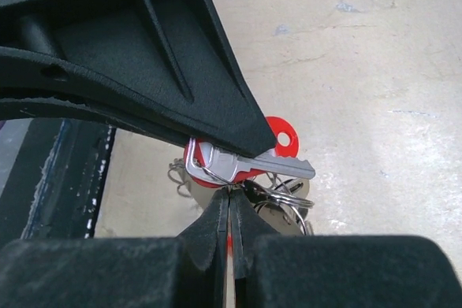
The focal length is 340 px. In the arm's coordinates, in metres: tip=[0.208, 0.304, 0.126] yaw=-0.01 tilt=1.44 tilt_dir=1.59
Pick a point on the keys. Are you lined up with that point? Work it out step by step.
Keys: pixel (251, 164)
Going straight down, the gripper lands at: (229, 184)
Offset right in the picture ≈ 0.013 m
Offset up in the picture ≈ -0.002 m
Picture right, in the arm's axes = (cos(yaw), sin(yaw)) = (cos(-0.01), sin(-0.01)) = (1.000, -0.010)
Picture up, in the arm's axes = (-sin(yaw), cos(yaw)) = (0.010, 1.000)
Move = offset right × picture right + offset up × picture up = 0.013 × (1.000, -0.010) + (-0.002) × (0.010, 1.000) = (0.013, -0.002) m
Target = tip + move = (0.208, 0.304) + (0.013, -0.002) = (0.221, 0.302) m
Length of the move = √(0.013² + (-0.002)²) = 0.013 m
Lined up (within 0.02 m)? 0.013 < 0.02, so yes
